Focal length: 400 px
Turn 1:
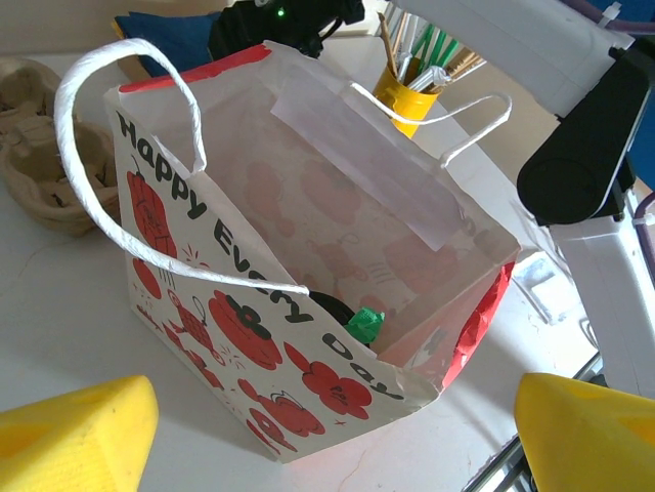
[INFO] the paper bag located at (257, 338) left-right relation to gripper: left
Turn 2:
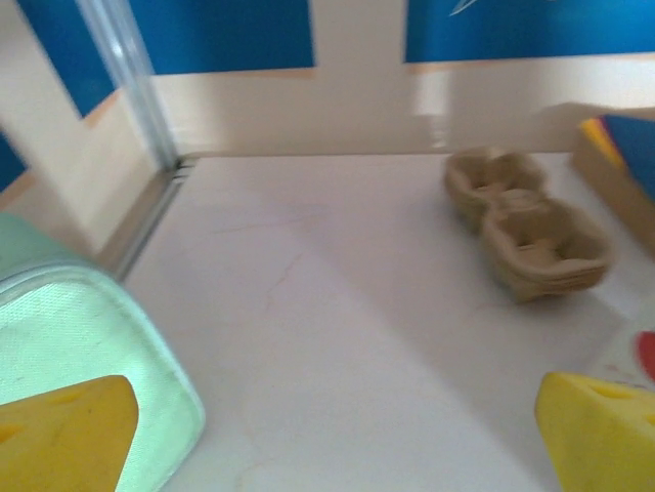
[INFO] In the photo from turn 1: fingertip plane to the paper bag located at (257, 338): 11 cm
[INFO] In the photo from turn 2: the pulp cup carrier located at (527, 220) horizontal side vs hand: right
